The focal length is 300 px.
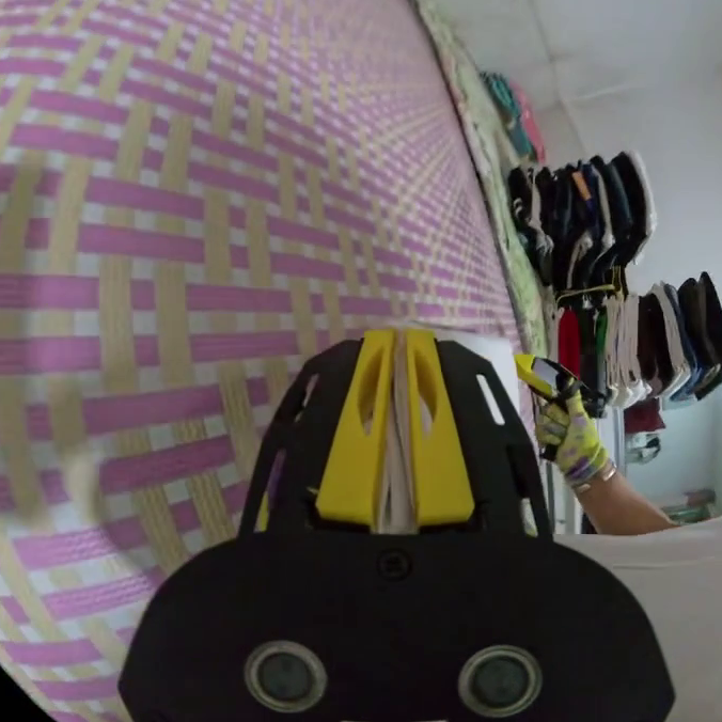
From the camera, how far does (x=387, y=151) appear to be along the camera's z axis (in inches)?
14.03

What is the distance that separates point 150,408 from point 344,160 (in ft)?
0.963

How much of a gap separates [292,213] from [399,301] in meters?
0.153

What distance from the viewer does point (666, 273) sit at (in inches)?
50.04

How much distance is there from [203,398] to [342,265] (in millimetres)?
165

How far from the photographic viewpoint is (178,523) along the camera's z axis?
0.433ft

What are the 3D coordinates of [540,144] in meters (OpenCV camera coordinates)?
(1.211, -1.497, 1.480)

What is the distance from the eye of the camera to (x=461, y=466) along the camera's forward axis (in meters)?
0.071

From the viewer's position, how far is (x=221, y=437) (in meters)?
0.163

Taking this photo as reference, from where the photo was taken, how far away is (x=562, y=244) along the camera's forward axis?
2.562 feet

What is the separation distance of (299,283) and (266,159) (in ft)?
0.357

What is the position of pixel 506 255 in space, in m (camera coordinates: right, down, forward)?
(0.398, -0.287, 0.726)

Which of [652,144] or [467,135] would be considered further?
[652,144]

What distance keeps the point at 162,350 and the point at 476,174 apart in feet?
3.057

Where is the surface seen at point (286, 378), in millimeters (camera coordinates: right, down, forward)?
(-51, 12, 204)

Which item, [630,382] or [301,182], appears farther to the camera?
[630,382]

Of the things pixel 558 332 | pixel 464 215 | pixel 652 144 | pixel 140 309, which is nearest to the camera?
pixel 140 309

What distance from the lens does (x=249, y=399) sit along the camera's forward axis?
0.180 meters

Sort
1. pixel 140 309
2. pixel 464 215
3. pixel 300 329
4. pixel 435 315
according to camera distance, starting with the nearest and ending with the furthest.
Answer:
pixel 140 309
pixel 300 329
pixel 435 315
pixel 464 215

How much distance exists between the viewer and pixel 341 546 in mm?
54

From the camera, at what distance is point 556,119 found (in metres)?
1.503

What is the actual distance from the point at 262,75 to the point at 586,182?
3.266ft

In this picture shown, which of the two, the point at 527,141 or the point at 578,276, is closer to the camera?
the point at 578,276
